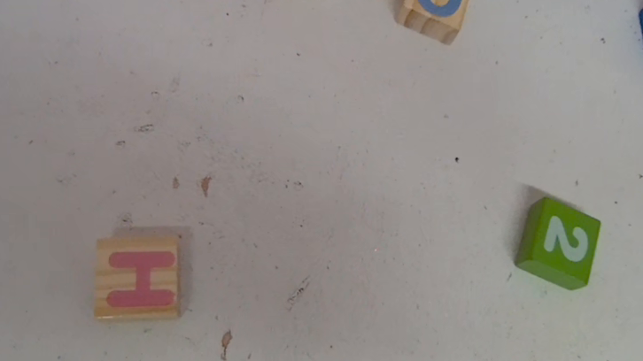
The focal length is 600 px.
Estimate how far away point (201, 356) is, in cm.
23.7
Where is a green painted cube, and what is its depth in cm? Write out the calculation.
Location: (558, 244)
Opposite edges: (549, 280), (570, 207)
Apparent span = √((570 − 549)² + (280 − 207)²) = 76 px
Real span ≈ 3.3 cm
Distance = focal length × real span / apparent span = 600 × 3.3 / 76 = 26.1 cm
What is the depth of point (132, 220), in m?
0.246
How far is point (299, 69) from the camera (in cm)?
27.7
